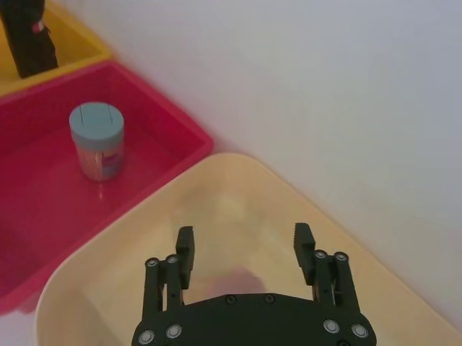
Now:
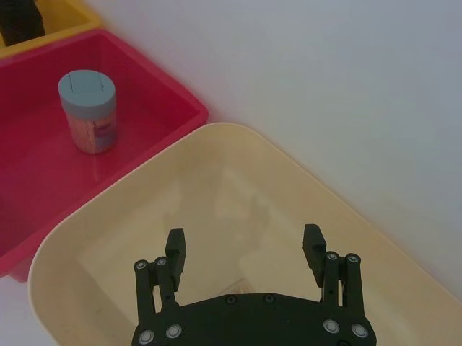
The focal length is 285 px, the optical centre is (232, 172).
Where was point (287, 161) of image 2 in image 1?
[291, 192]
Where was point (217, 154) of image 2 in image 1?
[222, 182]
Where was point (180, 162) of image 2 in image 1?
[185, 191]
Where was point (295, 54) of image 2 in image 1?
[298, 91]
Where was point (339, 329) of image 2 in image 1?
on the gripper
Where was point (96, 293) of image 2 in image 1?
[100, 325]
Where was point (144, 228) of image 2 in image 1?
[149, 257]
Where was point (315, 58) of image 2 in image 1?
[317, 95]
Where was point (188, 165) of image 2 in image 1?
[193, 193]
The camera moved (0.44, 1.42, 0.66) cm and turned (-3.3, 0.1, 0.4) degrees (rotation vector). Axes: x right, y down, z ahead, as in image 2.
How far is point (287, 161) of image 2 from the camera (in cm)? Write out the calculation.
In image 1: (291, 192)
Lens distortion: small
Corrected for the turn = (291, 192) rotated by (3.3, -0.1, -0.4) degrees = (290, 175)
Shift in y = 175 - 161 = 14 px
Pixels from centre = 175 - 172 = 3 px
Depth = (focal length * move down - pixels from centre * move ahead) / shift = (285 * 1.42 - 3 * 0.66) / 14 = (404.7 - 1.98) / 14 = 402.72 / 14 = 28.8 cm
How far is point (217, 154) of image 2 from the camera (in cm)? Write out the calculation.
In image 1: (222, 182)
Lens distortion: small
Corrected for the turn = (222, 182) rotated by (3.3, -0.1, -0.4) degrees = (222, 166)
Shift in y = 166 - 154 = 12 px
Pixels from centre = 166 - 172 = -6 px
Depth = (focal length * move down - pixels from centre * move ahead) / shift = (285 * 1.42 - (-6) * 0.66) / 12 = (404.7 - (-3.96)) / 12 = 408.66 / 12 = 34.1 cm
